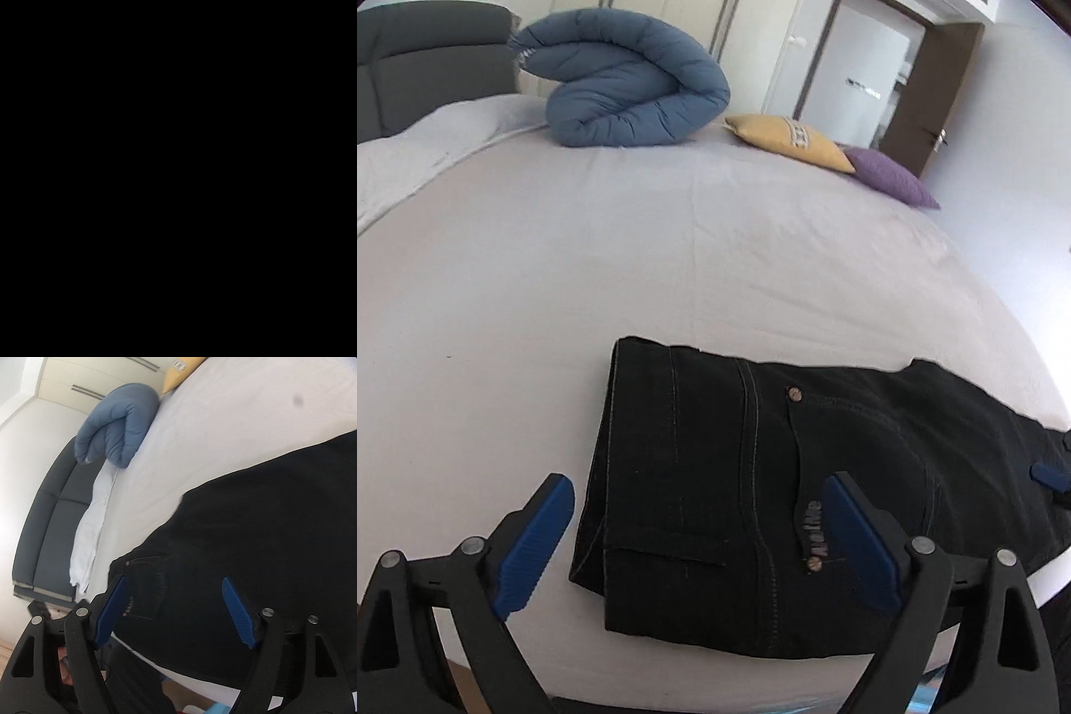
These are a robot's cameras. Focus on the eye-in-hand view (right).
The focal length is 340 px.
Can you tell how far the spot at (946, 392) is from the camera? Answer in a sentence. The spot at (946, 392) lies at roughly 32.4 cm from the camera.
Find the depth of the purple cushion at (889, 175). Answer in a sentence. The camera depth at the purple cushion at (889, 175) is 97.7 cm.
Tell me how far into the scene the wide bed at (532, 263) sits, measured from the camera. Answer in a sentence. The range from the camera to the wide bed at (532, 263) is 32.1 cm.
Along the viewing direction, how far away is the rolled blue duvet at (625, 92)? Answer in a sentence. Judging by eye, the rolled blue duvet at (625, 92) is 65.2 cm from the camera.
